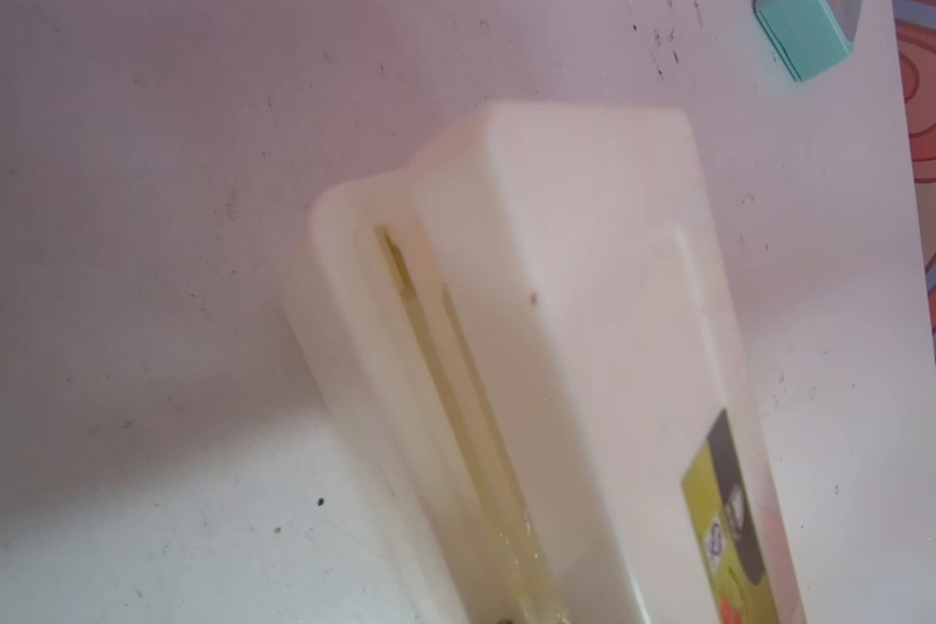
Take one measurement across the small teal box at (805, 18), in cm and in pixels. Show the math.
True span: about 6.0 cm
Edge pixels: (757, 18), (858, 18)
Span in pixels = 858 - 757 = 101 px
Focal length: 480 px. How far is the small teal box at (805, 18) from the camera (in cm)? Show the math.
Distance from the camera = focal length * true span / span in pixels = 480 * 6.0 / 101 = 28.5 cm
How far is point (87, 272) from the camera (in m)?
0.12
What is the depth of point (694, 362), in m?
0.11
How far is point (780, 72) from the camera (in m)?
0.30
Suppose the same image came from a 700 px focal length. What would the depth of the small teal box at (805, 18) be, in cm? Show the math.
Distance from the camera = focal length * true span / span in pixels = 700 * 6.0 / 101 = 41.6 cm
